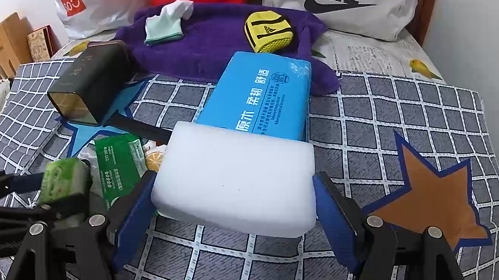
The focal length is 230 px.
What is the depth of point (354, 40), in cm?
37.4
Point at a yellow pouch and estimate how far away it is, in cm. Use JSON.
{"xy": [269, 31], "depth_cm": 35.6}
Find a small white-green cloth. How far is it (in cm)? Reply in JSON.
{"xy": [166, 24], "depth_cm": 39.4}
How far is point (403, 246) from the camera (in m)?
0.06
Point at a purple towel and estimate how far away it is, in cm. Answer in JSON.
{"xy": [216, 42], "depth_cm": 37.9}
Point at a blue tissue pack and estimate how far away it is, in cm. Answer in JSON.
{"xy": [261, 91], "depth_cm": 20.0}
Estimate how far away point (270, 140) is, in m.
0.12
